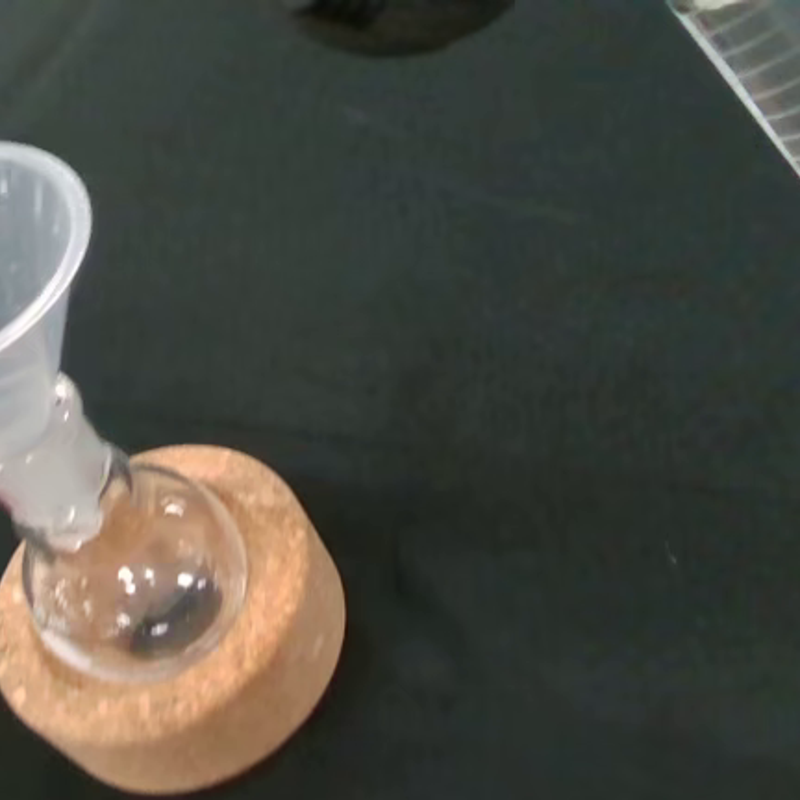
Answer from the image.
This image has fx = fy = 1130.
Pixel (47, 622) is 4.0 cm above the tabletop.
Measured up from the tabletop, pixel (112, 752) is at 2.3 cm.
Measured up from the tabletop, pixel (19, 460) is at 9.5 cm.
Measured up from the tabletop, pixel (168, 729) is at 2.7 cm.
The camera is 23.2 cm above the tabletop.
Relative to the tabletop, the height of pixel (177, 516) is 4.8 cm.
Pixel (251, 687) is 2.5 cm above the tabletop.
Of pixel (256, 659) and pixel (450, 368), pixel (256, 659) is higher.
